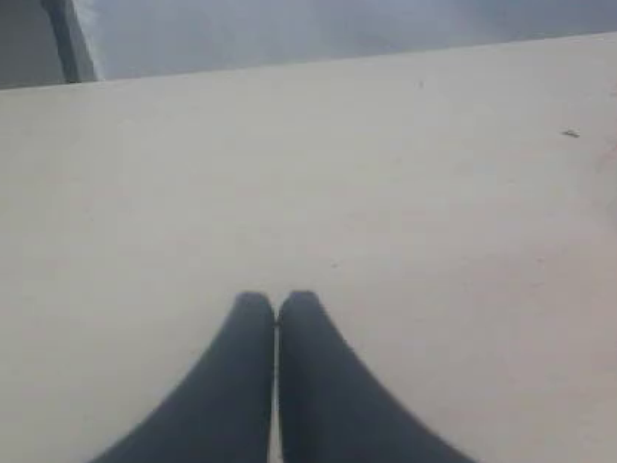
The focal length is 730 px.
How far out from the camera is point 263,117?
599mm

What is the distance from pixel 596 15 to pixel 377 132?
68.3cm

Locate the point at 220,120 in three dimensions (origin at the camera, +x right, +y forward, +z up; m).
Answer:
(-0.073, 0.599, 0.092)

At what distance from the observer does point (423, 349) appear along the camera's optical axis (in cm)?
37.7

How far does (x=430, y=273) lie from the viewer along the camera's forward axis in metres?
0.426

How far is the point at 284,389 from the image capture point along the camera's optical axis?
0.093 m

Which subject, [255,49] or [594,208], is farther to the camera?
[255,49]

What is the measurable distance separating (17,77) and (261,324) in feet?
7.562

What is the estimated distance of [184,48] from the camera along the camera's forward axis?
101.1 centimetres

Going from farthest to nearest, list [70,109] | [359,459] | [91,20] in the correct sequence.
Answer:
1. [91,20]
2. [70,109]
3. [359,459]

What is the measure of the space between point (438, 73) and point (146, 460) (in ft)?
2.067

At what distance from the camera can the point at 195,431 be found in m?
0.075

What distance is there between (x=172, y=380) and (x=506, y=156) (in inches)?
11.69

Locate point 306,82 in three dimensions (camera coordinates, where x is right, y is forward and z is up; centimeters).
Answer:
(-0.2, 65.8, 13.6)

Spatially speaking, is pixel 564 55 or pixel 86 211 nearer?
pixel 86 211

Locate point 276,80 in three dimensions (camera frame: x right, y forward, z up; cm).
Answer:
(-2.9, 66.0, 13.8)

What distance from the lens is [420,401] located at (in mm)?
351

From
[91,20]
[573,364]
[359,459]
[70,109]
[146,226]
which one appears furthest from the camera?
[91,20]

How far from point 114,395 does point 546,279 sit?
24.0 centimetres

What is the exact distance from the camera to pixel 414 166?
52.5cm

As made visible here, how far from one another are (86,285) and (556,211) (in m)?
0.294

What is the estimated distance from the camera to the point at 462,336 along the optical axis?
0.384m

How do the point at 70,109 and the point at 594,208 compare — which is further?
the point at 70,109
